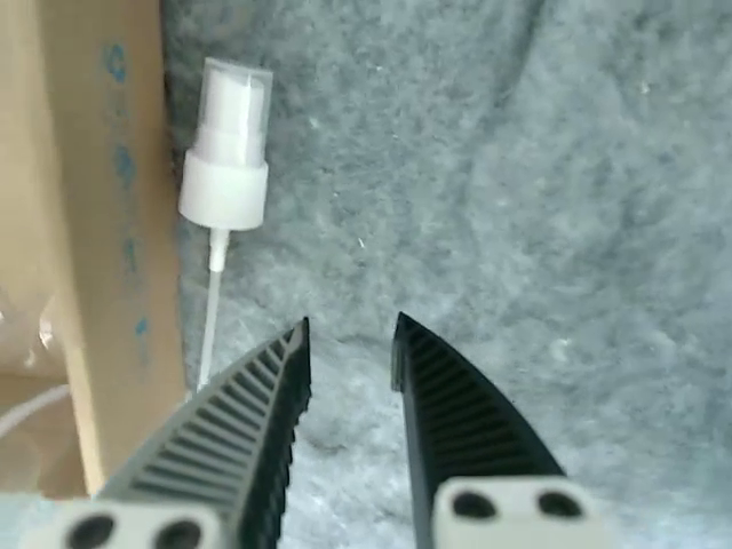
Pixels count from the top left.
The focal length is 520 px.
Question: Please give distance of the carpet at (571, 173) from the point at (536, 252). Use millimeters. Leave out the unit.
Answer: 24

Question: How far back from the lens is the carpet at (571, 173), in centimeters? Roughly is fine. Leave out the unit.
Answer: 14

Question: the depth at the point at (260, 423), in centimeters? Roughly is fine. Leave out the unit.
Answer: 10

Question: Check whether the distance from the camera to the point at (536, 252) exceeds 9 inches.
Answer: No

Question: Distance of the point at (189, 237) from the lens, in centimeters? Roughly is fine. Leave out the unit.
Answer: 16

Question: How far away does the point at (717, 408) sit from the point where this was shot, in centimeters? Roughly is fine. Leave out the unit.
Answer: 17

